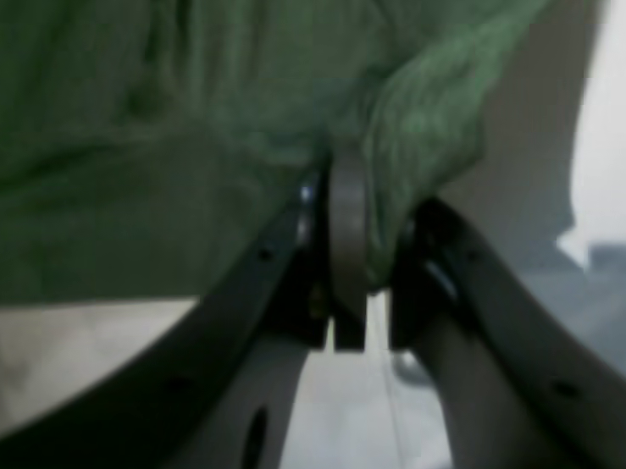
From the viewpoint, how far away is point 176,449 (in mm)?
49

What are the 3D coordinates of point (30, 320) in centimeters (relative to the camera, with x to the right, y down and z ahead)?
(-23.3, 7.1, 42.0)

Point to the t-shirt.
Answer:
(79, 126)

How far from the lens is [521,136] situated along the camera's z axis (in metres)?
0.21

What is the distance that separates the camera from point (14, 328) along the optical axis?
434 millimetres

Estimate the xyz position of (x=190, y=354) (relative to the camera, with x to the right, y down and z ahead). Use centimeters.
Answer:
(-1.6, 1.6, 6.5)

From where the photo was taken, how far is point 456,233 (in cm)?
8.6

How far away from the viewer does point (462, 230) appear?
0.286ft

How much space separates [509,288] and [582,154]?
0.16 meters

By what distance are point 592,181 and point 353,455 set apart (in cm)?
20.8

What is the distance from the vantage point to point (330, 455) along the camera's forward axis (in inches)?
11.51

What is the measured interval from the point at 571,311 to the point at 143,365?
205mm

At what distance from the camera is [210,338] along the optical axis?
68 millimetres

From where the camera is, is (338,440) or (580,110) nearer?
(580,110)

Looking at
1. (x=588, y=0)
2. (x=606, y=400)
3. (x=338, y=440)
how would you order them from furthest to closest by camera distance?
(x=338, y=440)
(x=588, y=0)
(x=606, y=400)

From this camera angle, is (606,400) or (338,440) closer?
(606,400)

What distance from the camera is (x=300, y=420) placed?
0.978ft

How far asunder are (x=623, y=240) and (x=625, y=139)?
0.04 metres
